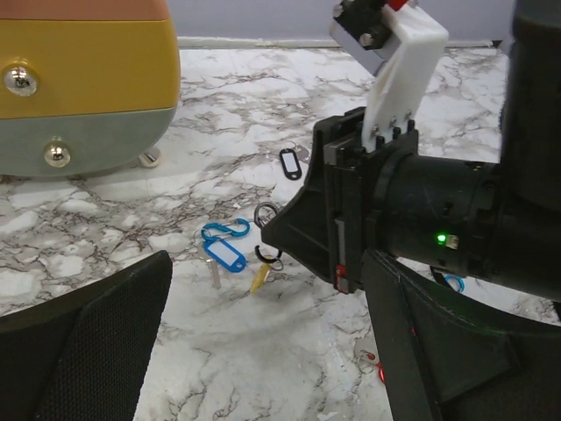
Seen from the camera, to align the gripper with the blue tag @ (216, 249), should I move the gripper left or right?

Left

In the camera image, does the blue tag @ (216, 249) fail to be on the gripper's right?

Yes

